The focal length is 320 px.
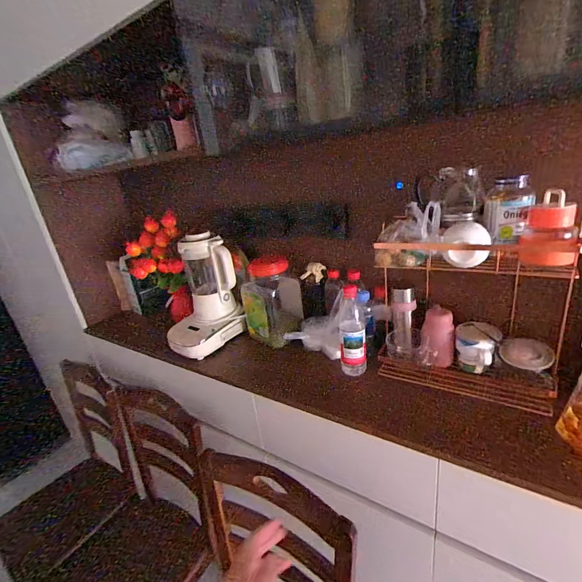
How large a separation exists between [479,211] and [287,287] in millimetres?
516

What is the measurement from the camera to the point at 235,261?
0.97 meters

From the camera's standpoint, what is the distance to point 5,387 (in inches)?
15.89

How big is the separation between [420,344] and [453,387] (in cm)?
12.3

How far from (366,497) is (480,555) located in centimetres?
28.5

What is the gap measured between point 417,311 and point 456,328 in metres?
0.10

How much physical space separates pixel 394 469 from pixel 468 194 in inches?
29.43

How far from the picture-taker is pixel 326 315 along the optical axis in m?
0.93

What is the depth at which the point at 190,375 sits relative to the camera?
0.80 m

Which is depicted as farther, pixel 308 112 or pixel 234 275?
pixel 234 275

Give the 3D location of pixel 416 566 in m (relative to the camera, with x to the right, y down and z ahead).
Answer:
(0.318, 0.700, 0.824)

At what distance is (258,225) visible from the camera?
3.059ft

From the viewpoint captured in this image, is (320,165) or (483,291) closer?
(483,291)

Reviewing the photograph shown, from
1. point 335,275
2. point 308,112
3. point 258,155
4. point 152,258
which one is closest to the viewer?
point 308,112

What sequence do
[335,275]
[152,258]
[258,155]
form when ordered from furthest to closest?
[152,258]
[335,275]
[258,155]

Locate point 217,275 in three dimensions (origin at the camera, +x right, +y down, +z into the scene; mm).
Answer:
(-223, -49, 991)

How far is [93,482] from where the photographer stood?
674 mm

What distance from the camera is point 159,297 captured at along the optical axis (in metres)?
1.27

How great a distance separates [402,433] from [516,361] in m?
0.32

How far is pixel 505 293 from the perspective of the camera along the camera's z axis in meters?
0.71

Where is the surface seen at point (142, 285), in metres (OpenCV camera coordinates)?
(-0.583, -0.021, 1.277)

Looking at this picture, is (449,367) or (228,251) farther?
(228,251)

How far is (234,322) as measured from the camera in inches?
41.44
